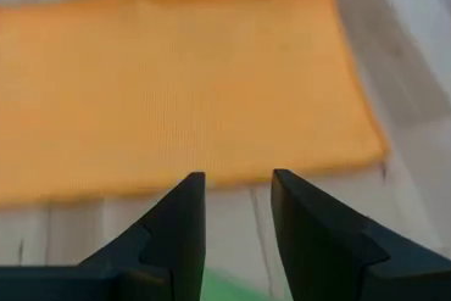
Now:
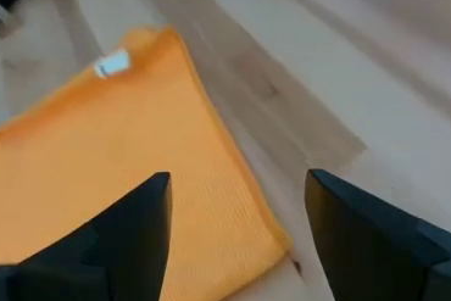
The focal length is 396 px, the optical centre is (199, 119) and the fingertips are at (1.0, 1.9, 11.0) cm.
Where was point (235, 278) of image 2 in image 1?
[336, 163]
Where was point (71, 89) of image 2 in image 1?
out of view
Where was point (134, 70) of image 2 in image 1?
out of view
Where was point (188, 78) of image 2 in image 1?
[329, 11]
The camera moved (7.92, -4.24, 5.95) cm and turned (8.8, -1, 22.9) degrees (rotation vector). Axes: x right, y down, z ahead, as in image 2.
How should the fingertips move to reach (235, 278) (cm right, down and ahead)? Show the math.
In image 1: (336, 163)
Lens distortion: small
Corrected for the turn = (336, 163) rotated by (-8.8, 1, -22.9) degrees = (365, 164)
Parallax in x = 365 - 235 = 130 px
Pixels from centre = 365 - 199 = 166 px
Depth = (focal length × move right - pixels from centre × move ahead) / parallax = (396 × 7.92 - 166 × 5.95) / 130 = (3136.32 - 987.7) / 130 = 2148.62 / 130 = 16.5 cm
Right of the camera = (x - centre x) × depth / focal length = (235 - 199) × 16.5 / 396 = 1.5 cm
Down from the camera = (y - centre y) × depth / focal length = (278 - 119) × 16.5 / 396 = 6.6 cm
Offset = (right, down, depth) - fingertips = (1.5, 6.6, 16.5) - (1.0, 1.9, 11.0) = (0.5, 4.7, 5.5) cm
Is that point where the fingertips would close? no
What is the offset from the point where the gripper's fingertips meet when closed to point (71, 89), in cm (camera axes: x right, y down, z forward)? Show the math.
In image 1: out of view, so can't triangulate
Estimated depth ≈ 27.5 cm
Right of the camera = (x - centre x) × depth / focal length = (71 - 199) × 27.5 / 396 = -8.9 cm
Down from the camera = (y - centre y) × depth / focal length = (89 - 119) × 27.5 / 396 = -2.1 cm
Offset = (right, down, depth) - fingertips = (-8.9, -2.1, 27.5) - (1.0, 1.9, 11.0) = (-9.9, -4.0, 16.5) cm
Is that point where the fingertips would close? no
